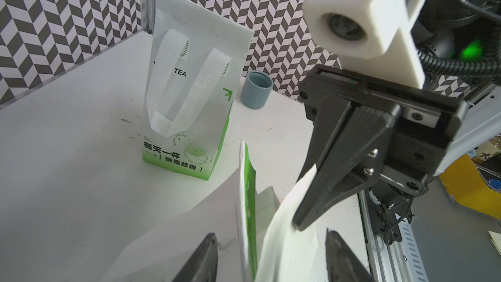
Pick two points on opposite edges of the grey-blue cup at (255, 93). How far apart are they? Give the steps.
True span ≈ 10.0 cm
Edges: (251, 107), (262, 71)
Span in the image = √((262 - 251)² + (107 - 71)²) = 38 px
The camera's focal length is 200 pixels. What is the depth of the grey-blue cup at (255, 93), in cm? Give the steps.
Depth = focal length × true span / span in the image = 200 × 10.0 / 38 = 52.6 cm
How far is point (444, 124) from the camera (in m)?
0.122
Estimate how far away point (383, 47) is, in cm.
8.4
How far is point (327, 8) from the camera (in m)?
0.082
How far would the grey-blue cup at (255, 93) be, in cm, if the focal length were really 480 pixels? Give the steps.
Depth = focal length × true span / span in the image = 480 × 10.0 / 38 = 126.3 cm
